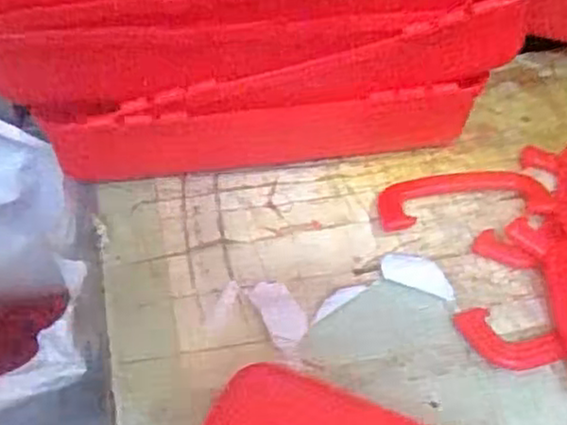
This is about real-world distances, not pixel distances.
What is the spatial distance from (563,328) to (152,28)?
0.333 m

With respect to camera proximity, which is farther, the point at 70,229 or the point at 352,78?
the point at 70,229

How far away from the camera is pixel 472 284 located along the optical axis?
19.81 inches

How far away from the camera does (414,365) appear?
456 millimetres

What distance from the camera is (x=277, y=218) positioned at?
1.799 feet

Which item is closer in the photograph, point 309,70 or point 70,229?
point 309,70

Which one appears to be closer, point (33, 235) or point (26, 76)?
point (26, 76)

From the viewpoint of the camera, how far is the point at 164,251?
1.721 feet

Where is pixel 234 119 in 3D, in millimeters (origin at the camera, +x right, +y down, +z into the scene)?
(-35, -68, 521)

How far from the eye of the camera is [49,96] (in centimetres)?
49.5

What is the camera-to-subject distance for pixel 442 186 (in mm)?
571

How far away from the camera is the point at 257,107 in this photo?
20.24 inches

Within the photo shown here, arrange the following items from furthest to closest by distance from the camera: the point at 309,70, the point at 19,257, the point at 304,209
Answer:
the point at 19,257
the point at 304,209
the point at 309,70

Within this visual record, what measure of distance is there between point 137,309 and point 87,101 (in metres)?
0.147

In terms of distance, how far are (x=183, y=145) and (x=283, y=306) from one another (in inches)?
5.89

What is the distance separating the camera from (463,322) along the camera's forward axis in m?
0.480

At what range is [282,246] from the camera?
0.529 m

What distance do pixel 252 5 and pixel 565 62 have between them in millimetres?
389

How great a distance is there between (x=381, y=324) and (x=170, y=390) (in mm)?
144

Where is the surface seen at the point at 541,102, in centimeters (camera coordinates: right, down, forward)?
(23.8, -10.1, 65.5)

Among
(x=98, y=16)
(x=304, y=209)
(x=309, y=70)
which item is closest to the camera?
(x=98, y=16)

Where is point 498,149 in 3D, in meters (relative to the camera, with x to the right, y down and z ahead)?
(0.184, -0.054, 0.608)

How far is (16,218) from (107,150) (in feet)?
1.091
